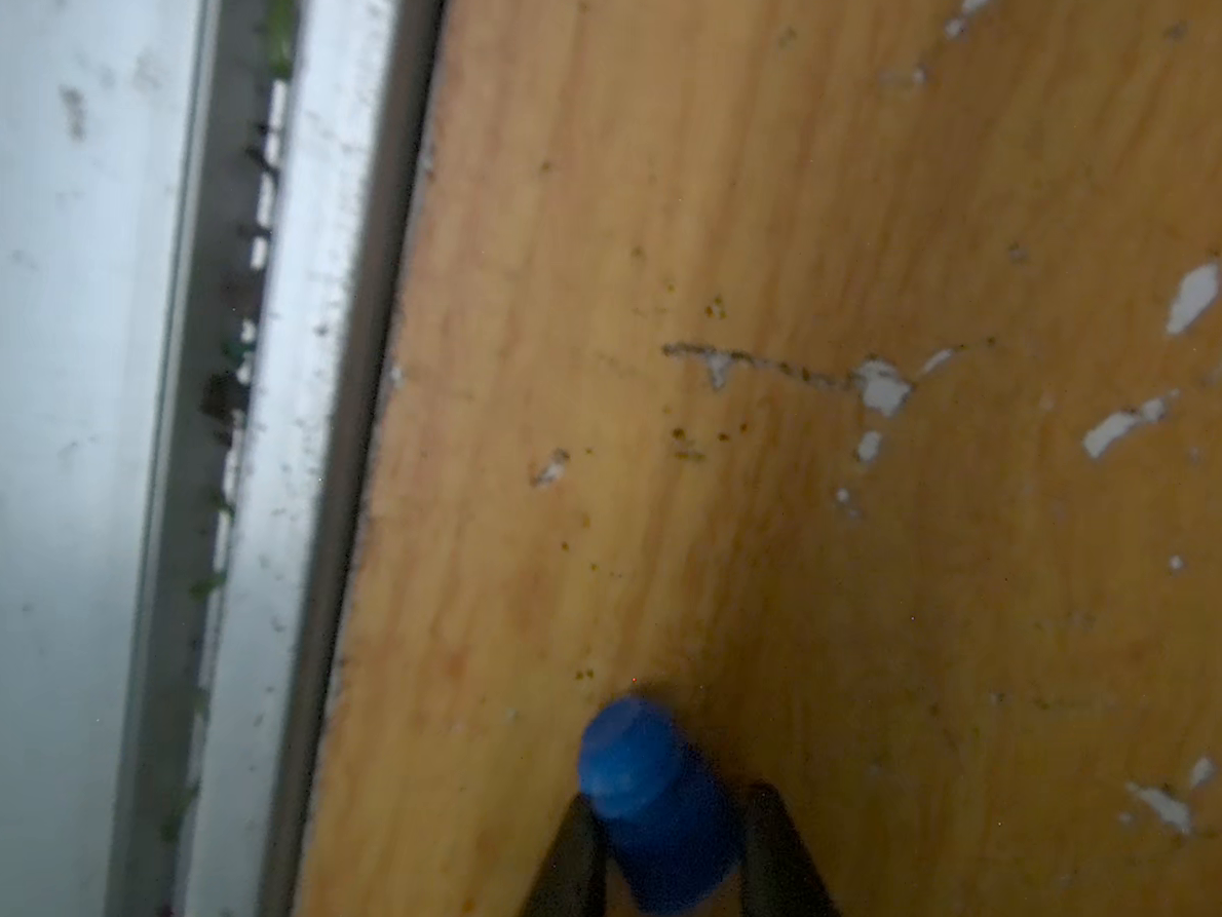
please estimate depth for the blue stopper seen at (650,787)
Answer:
0.086 meters.
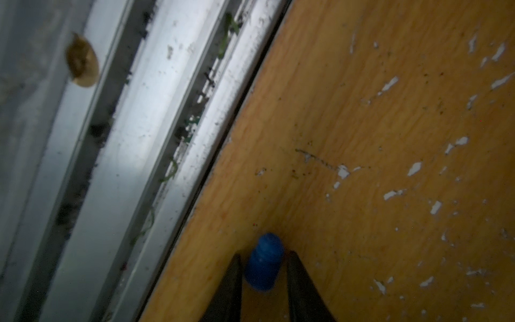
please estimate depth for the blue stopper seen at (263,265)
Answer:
0.088 meters.
